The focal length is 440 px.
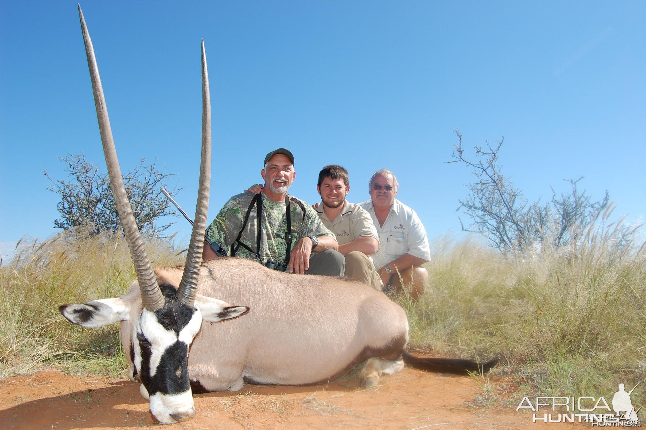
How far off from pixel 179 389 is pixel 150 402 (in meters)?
0.19

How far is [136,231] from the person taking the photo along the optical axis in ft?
9.55

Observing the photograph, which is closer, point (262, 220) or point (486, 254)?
point (262, 220)

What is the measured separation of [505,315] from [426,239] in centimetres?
196

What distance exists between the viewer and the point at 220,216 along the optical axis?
513 cm

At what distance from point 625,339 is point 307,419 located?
324 centimetres

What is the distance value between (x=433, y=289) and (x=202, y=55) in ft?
18.9

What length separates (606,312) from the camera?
4.30 metres

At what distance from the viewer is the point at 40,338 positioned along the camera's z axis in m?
4.59

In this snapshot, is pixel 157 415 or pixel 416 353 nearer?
pixel 157 415

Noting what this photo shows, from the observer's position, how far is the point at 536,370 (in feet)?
12.7

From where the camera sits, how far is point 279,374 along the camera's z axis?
360 centimetres

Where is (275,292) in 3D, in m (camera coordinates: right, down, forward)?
(-0.41, 0.67, 3.73)

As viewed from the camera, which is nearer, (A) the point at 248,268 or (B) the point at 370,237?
(A) the point at 248,268

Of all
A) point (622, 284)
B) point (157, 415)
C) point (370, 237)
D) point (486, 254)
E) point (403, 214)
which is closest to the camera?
point (157, 415)

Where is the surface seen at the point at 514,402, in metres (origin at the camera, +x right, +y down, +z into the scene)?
(1.47, 1.44, 3.35)

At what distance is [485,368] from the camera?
3961mm

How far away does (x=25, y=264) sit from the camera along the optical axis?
17.8ft

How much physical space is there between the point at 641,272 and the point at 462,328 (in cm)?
211

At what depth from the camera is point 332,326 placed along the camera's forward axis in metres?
3.70

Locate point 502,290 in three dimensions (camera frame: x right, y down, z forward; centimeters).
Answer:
(294, 124, 714)

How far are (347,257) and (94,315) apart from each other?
315cm

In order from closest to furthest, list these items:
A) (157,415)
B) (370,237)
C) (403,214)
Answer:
(157,415) → (370,237) → (403,214)
